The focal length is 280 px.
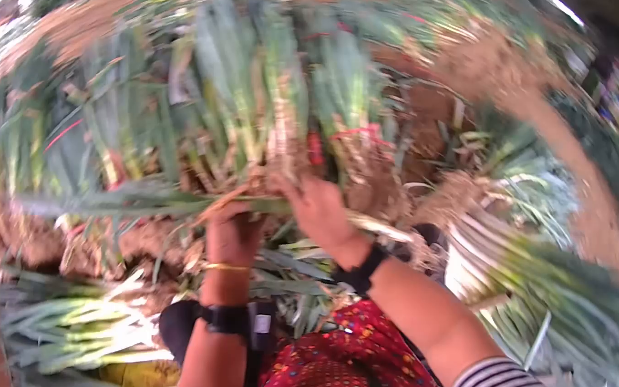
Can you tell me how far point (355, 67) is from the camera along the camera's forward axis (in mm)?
961

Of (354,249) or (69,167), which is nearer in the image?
(354,249)

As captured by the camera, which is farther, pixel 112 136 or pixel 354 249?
pixel 112 136

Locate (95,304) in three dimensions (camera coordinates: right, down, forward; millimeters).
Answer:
(-713, 381, 681)

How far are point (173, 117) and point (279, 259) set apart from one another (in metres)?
0.611

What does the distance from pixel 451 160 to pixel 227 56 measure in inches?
44.17

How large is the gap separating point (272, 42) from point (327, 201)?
746 millimetres

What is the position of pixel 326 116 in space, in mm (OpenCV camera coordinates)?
(59, -263, 931)

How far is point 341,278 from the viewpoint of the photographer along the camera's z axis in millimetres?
381

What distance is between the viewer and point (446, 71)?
1595mm

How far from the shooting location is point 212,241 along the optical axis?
0.343 m

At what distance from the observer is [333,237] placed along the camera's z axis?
13.46 inches

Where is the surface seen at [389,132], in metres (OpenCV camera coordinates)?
(0.349, -0.264, 1.168)

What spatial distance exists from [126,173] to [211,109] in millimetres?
366

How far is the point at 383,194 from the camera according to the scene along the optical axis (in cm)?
97.4

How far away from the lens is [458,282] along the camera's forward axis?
27.08 inches

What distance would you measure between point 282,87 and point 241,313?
0.719m

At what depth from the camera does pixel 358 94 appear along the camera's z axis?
931 mm

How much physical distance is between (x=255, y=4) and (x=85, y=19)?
234.0cm

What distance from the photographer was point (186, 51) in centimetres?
93.3
